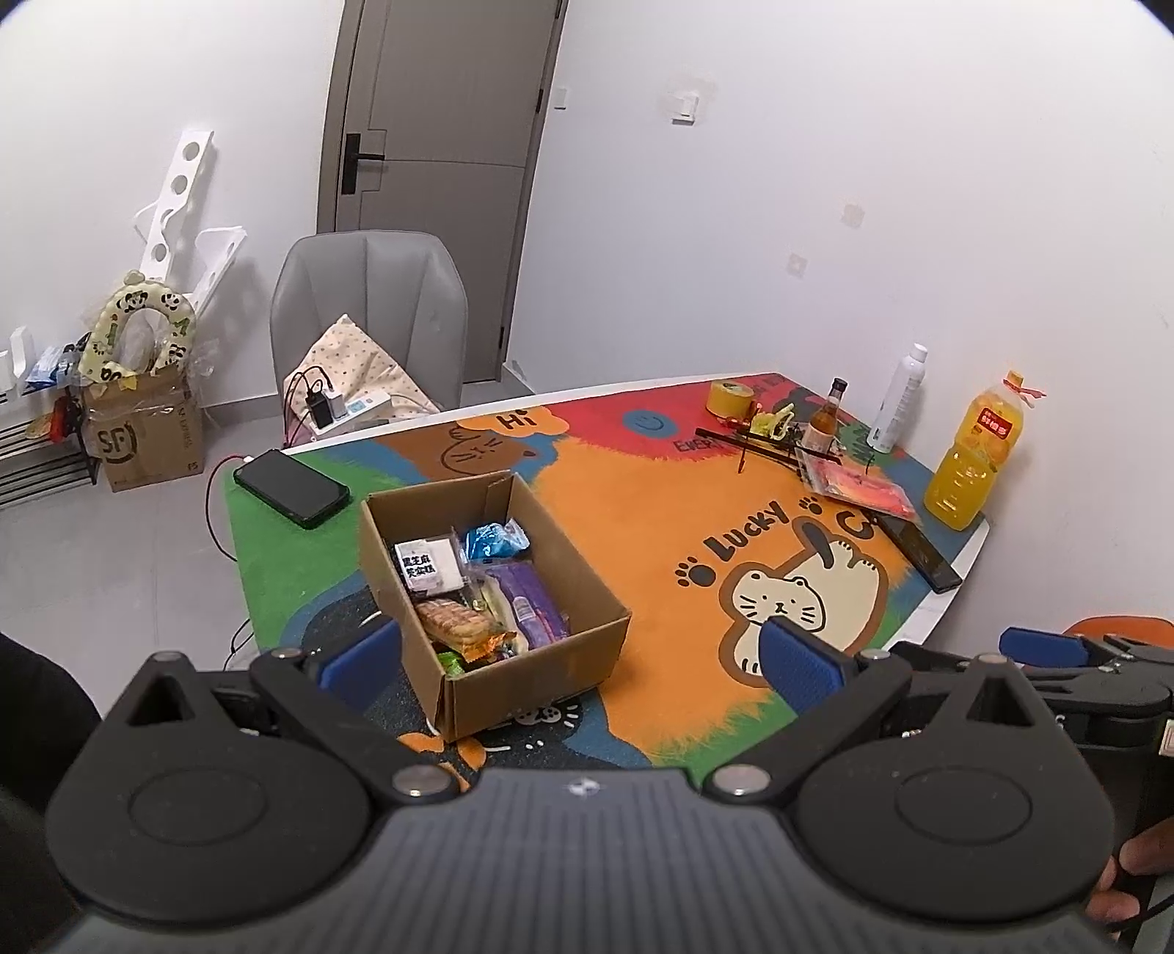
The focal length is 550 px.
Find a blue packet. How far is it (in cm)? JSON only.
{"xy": [491, 541], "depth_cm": 52.0}
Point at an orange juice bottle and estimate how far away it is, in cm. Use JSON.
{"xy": [992, 425], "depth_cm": 71.6}
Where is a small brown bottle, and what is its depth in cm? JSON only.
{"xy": [821, 428], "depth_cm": 89.5}
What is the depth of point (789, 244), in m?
1.20
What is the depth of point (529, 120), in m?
1.88
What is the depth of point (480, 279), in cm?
223.2
